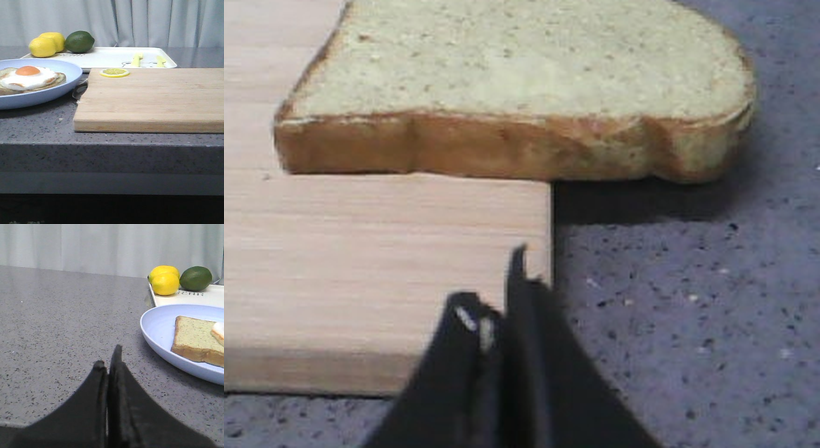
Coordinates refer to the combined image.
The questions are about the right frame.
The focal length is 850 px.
Query: Robot, how far forward along the approach axis is the bread at 525,80 from your fingertips?
Result: Roughly 15.4cm ahead of the tips.
Query: What's the left-right separation from the fingertips to the bread at 525,80?
Result: Around 0.9cm right.
